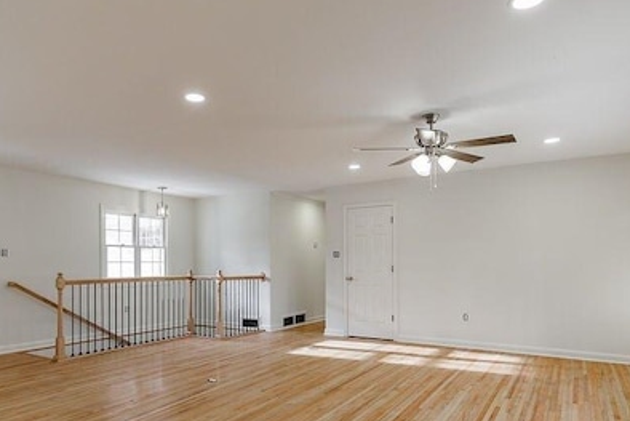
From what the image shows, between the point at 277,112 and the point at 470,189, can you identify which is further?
the point at 470,189

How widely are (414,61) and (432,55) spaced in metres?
0.13

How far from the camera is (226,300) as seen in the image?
8957 mm

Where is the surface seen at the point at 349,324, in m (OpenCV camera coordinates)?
(0.59, 2.02, 7.78)

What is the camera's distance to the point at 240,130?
15.5 ft

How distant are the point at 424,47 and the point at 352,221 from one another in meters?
5.04

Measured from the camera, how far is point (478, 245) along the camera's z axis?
22.2 feet

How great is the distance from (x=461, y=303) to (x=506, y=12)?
4.96 m

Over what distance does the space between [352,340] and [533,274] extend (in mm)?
2909

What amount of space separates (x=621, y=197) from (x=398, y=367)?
11.7ft

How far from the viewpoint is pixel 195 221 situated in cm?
951

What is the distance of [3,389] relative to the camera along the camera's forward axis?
168 inches

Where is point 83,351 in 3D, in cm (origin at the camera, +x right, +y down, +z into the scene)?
(-365, 223, 672)

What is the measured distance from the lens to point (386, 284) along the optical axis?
7.46 meters

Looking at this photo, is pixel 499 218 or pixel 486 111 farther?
pixel 499 218

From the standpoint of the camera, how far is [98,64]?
3.17 metres

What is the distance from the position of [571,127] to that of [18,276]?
7258 millimetres

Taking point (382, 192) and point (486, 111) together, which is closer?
point (486, 111)

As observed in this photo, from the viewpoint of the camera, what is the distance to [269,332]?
27.0 ft

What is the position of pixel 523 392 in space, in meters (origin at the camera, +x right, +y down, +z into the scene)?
(2.05, 1.81, 4.38)

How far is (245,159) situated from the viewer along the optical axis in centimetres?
596

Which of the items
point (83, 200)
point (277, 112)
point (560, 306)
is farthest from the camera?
point (83, 200)

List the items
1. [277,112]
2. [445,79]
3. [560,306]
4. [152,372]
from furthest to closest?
[560,306]
[152,372]
[277,112]
[445,79]
